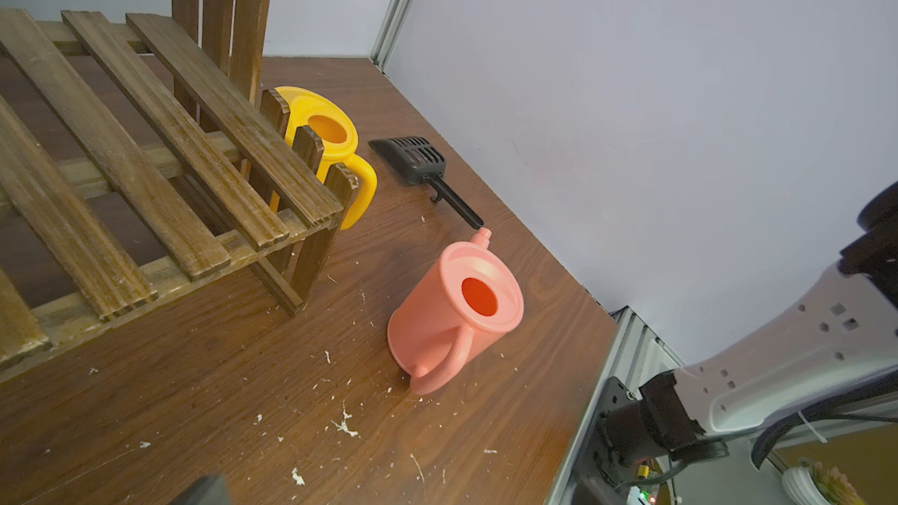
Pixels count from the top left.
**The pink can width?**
8.6 cm

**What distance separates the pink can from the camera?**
31.8 cm

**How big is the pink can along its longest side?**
15.0 cm

